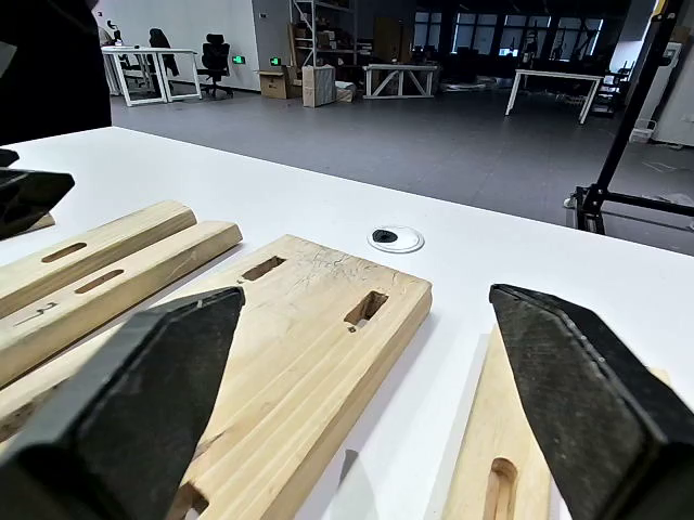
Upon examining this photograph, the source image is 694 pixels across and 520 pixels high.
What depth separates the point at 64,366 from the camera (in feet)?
0.565

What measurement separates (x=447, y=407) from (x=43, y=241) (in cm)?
39.5

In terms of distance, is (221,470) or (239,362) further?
(239,362)

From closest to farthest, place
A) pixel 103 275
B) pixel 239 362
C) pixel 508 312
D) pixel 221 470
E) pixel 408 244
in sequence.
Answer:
pixel 508 312 < pixel 221 470 < pixel 239 362 < pixel 103 275 < pixel 408 244

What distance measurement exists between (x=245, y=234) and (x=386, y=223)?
154mm

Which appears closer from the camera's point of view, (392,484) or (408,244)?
(392,484)

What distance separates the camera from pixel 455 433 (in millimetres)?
170

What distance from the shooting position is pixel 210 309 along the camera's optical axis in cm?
7.8

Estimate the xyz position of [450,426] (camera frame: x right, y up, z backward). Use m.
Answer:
(0.049, -0.078, -0.173)

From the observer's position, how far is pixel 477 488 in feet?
0.421

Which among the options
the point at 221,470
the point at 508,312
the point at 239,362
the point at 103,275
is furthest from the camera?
the point at 103,275

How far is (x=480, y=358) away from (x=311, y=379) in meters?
0.113

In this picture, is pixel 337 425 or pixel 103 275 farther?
pixel 103 275

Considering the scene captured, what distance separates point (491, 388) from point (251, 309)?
0.146 meters

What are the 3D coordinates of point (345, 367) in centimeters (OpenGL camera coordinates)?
(-0.6, -4.7, -17.0)

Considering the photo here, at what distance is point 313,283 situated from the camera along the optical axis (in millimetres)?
231

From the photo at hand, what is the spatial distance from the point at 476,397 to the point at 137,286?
9.38 inches

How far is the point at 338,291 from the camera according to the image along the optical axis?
222mm

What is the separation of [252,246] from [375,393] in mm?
203

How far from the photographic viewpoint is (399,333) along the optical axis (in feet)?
0.652

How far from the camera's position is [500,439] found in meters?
0.145

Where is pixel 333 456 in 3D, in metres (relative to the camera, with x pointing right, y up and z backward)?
(-0.011, -0.085, -0.156)

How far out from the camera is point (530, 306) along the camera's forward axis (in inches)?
3.04
